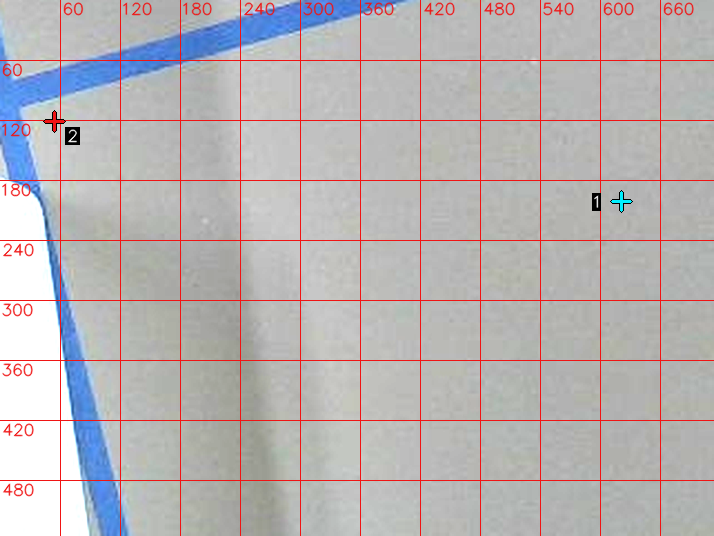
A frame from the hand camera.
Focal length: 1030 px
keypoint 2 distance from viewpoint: 35.5 cm
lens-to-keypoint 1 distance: 36.3 cm
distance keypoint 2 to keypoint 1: 19.8 cm
